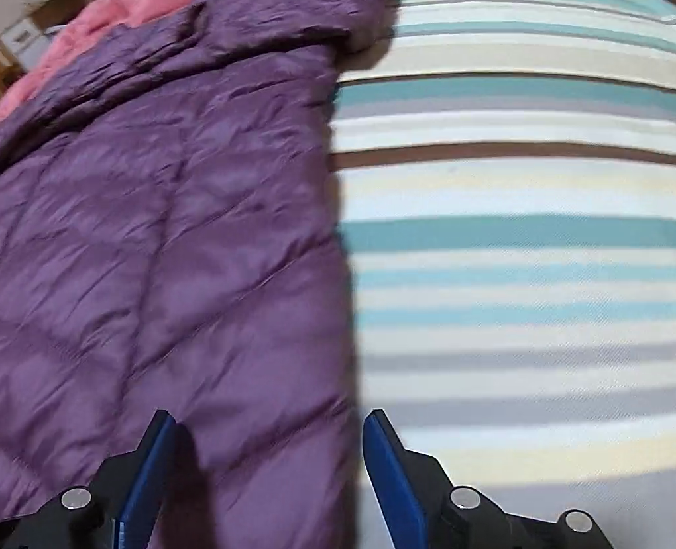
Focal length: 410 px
Operator: Estimate how far from the lens the sheet at column 566, row 247 is.
Robot: The sheet at column 566, row 247 is at a depth of 0.150 metres.
Operator: Guess how far the jacket at column 150, row 247 is from the lens.
Robot: The camera sees the jacket at column 150, row 247 at a depth of 0.167 metres.
Operator: Camera distance of pixel column 24, row 161?
Robot: Looking through the camera, pixel column 24, row 161 is about 0.285 metres away.
Operator: Estimate the distance from the camera to pixel column 299, row 514.
Robot: The estimated depth of pixel column 299, row 514 from the camera is 0.095 metres.
Operator: Camera-to-pixel column 262, row 461 range?
Robot: The distance between the lens and pixel column 262, row 461 is 0.106 metres.
Operator: Is pixel column 154, row 365 less than 0.087 metres out from the lens?
Robot: No.
Operator: which one is more distant pixel column 237, row 505 or pixel column 340, row 151
Robot: Of pixel column 237, row 505 and pixel column 340, row 151, the more remote from the camera is pixel column 340, row 151.
Operator: How much distance separates the camera from pixel column 302, row 114?
Robot: The z-distance from the camera to pixel column 302, row 114 is 0.197 metres.
